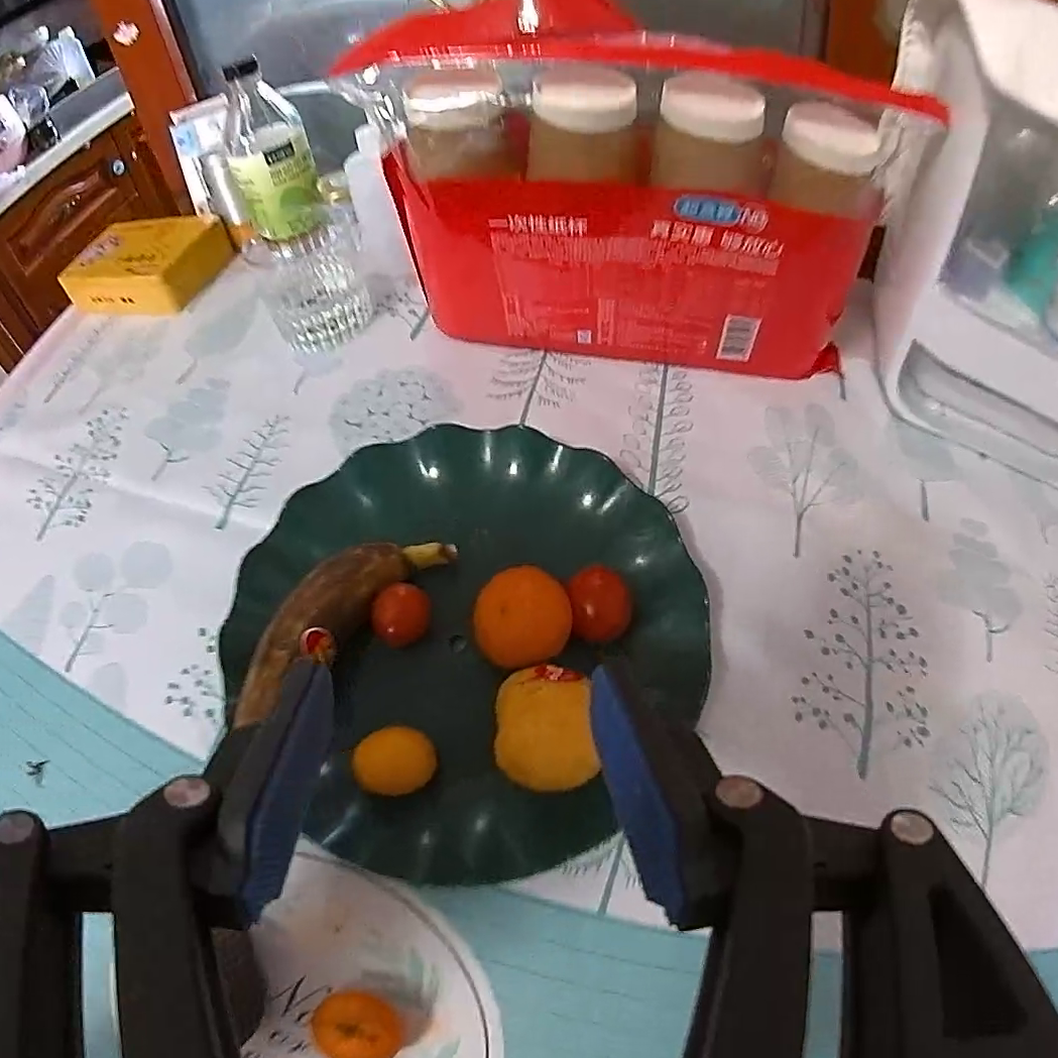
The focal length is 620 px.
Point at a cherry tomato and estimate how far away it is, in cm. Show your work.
Position in the image: (600, 602)
Opposite edges: (594, 565), (606, 641)
Size in pixels = √((606 - 594)² + (641 - 565)²) = 77 px
Actual size ≈ 3.7 cm
Depth = focal length × actual size / size in pixels = 620 × 3.7 / 77 = 29.8 cm
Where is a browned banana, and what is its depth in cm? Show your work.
Position in the image: (343, 584)
Opposite edges: (299, 582), (346, 638)
Size in pixels = √((346 - 299)² + (638 - 582)²) = 73 px
Actual size ≈ 3.6 cm
Depth = focal length × actual size / size in pixels = 620 × 3.6 / 73 = 30.6 cm
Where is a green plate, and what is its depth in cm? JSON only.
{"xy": [510, 497], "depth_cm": 34.1}
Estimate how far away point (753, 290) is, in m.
0.31
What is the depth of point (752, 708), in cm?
26.8
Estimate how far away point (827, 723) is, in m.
0.26
